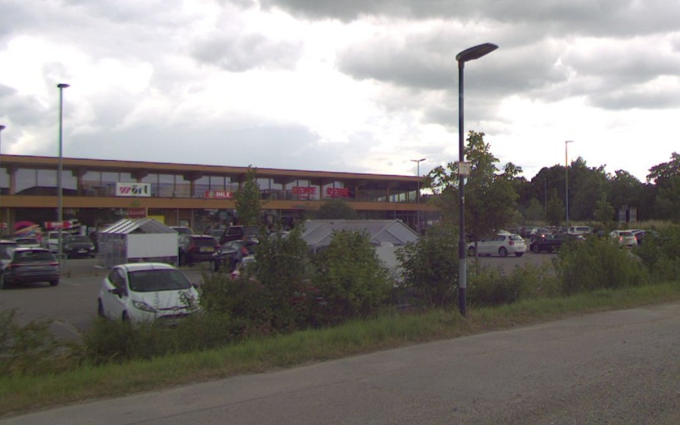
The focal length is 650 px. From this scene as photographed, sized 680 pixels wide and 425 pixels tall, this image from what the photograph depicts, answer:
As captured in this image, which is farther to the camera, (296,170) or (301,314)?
(296,170)

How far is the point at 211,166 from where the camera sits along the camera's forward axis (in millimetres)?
74990

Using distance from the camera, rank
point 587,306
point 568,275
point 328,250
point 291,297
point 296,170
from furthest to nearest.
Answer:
point 296,170 → point 568,275 → point 291,297 → point 328,250 → point 587,306

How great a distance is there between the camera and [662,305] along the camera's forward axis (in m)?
10.6

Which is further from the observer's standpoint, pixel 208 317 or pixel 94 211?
pixel 94 211

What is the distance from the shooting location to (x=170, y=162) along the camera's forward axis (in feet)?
238

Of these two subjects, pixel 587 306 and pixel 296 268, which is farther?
pixel 296 268

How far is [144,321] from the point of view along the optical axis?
11.9 metres

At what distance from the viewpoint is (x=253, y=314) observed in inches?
465

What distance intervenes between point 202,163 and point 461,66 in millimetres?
66887

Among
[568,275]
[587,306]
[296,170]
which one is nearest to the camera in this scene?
[587,306]

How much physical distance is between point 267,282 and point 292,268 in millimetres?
1897

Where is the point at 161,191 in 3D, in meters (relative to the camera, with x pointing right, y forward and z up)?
(-19.24, 74.56, 2.27)

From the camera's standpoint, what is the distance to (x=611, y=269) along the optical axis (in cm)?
1698

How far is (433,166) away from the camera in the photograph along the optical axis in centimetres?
1681

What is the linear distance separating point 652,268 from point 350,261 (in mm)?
13703

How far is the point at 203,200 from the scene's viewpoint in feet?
223

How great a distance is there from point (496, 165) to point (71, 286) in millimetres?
16721

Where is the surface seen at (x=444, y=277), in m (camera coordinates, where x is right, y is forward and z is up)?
(2.19, 13.33, -1.30)

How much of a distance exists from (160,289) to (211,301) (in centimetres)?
416

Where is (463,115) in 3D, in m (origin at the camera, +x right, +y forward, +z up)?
(1.92, 9.83, 1.45)

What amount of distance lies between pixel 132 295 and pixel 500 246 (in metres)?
29.2

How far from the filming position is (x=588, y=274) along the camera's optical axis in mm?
16013
